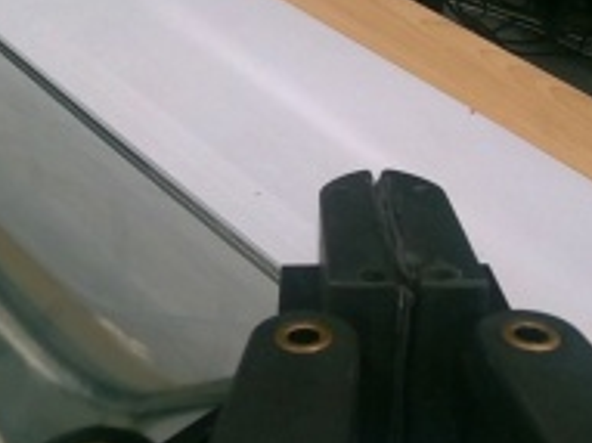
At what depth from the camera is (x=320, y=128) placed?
0.985 feet

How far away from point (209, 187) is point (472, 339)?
7.99 inches

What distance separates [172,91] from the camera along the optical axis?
0.304 m

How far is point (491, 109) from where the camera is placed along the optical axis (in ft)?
1.192

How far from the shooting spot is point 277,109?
305 mm

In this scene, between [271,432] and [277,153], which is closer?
[271,432]

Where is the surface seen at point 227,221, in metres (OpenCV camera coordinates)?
(-0.025, 0.000, 0.254)

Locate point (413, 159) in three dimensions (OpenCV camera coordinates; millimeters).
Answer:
(52, -28, 295)

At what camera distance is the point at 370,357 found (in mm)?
80

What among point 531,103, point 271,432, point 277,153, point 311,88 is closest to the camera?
point 271,432

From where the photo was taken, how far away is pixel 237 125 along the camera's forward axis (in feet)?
0.963

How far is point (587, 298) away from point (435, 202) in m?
0.181

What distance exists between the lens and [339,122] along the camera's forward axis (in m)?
0.304

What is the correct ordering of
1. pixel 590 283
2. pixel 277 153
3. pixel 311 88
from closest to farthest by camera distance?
pixel 590 283 → pixel 277 153 → pixel 311 88

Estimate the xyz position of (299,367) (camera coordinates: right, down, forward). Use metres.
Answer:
(0.000, 0.014, 0.067)

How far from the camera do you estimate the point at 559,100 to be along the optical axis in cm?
37.8

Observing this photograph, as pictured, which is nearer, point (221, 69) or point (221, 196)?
point (221, 196)

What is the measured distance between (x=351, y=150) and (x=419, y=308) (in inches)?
8.59

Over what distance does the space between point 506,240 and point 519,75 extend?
6.26 inches

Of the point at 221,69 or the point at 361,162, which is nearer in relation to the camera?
the point at 361,162

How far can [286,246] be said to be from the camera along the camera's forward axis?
25.2cm

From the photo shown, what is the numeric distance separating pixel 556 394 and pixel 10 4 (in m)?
0.338
